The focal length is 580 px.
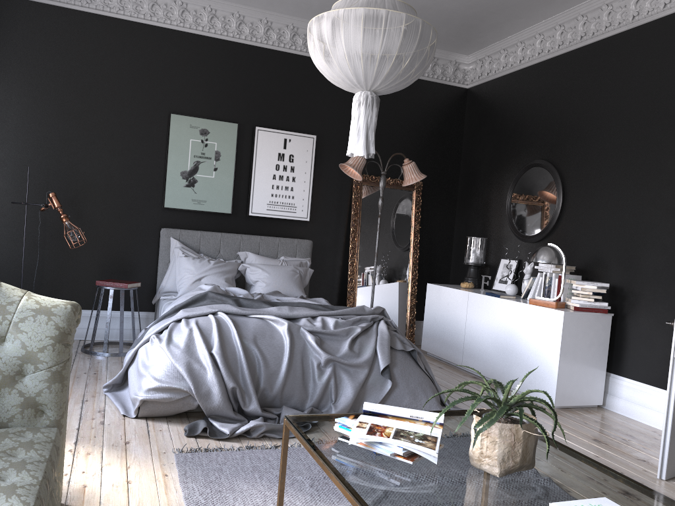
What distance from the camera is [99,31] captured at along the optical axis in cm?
628

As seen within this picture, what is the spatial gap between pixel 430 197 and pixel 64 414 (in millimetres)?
5982

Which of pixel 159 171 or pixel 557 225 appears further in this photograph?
pixel 159 171

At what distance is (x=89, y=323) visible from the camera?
6007 millimetres

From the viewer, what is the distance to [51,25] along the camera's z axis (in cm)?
612

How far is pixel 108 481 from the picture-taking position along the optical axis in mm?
3014

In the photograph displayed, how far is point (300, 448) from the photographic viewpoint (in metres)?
3.70

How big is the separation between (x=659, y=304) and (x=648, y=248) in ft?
1.62

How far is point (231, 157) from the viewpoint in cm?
683

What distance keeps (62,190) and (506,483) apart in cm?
574

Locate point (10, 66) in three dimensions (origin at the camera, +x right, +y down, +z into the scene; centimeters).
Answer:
(-337, -204, 601)

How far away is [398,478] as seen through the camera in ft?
6.45

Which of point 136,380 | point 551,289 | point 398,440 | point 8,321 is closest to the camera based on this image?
point 398,440

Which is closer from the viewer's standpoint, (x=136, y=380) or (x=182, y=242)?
(x=136, y=380)

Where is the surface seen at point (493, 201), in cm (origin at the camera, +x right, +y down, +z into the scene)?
(193, -78, 724)

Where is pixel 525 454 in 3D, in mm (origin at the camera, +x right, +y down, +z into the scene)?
(662, 669, 2055)

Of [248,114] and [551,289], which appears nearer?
[551,289]

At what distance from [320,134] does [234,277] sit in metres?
2.12

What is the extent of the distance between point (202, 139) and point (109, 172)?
42.4 inches

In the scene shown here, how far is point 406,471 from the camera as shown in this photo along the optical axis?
2035 mm

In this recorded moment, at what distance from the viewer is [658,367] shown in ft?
16.2

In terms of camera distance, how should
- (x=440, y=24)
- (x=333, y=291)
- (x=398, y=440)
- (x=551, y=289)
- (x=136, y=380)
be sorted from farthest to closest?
1. (x=333, y=291)
2. (x=440, y=24)
3. (x=551, y=289)
4. (x=136, y=380)
5. (x=398, y=440)

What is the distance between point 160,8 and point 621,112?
490 cm
